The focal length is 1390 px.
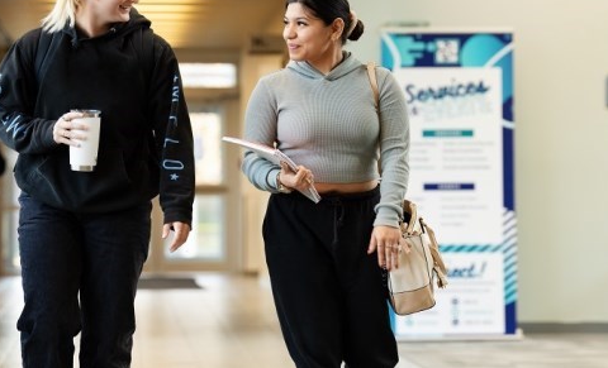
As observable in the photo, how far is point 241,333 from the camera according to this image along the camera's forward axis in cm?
936

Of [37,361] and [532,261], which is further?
[532,261]

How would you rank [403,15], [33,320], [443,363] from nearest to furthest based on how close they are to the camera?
[33,320] < [443,363] < [403,15]

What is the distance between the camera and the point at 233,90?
1903cm

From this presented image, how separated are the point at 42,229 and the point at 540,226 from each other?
19.0 feet

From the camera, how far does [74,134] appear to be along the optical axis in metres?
3.52

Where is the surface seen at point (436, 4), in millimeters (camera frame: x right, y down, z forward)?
(844, -1147, 8875)

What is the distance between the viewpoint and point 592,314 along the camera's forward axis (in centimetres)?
911

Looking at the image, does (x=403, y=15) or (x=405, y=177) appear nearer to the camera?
(x=405, y=177)

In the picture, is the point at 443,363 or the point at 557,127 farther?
the point at 557,127

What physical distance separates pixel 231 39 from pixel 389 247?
14.9 m

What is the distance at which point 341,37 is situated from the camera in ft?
12.9

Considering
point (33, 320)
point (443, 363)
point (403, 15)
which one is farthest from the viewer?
point (403, 15)

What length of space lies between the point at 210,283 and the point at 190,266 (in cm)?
354

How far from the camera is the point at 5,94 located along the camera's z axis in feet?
12.4

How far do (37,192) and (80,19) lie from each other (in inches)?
19.2

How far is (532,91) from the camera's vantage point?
893 cm

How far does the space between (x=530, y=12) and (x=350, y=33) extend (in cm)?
514

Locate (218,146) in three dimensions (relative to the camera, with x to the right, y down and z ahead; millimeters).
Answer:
(-1216, -541, 19900)

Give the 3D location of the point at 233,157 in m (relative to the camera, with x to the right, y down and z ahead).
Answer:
(-0.99, -0.37, 19.64)

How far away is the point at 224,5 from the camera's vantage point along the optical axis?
15.4 meters

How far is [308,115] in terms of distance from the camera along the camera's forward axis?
3.83 metres

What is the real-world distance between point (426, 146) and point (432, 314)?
1019 mm
